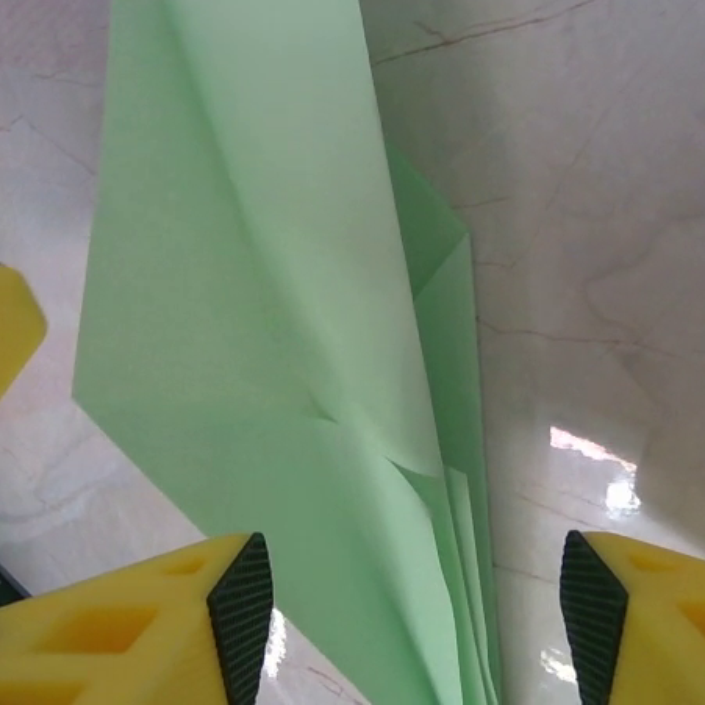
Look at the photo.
How far is it, along the gripper's heading, from the fingertips to the green sheet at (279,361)? Spell it out.
five centimetres

Side of the green sheet with respect to the end effector: left or right?
left

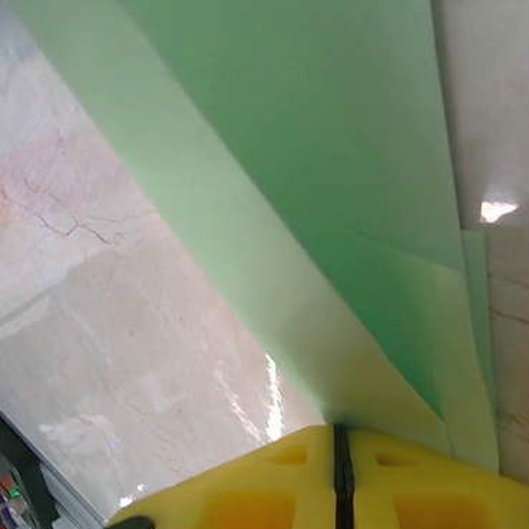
Side of the green sheet at (244,40) with respect to the end effector: left or right?
left

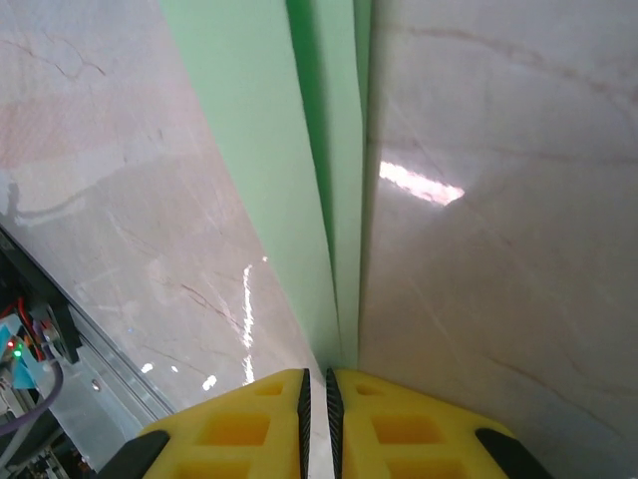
Side of the green sheet at (235,44) with respect to the end effector: left or right?
left

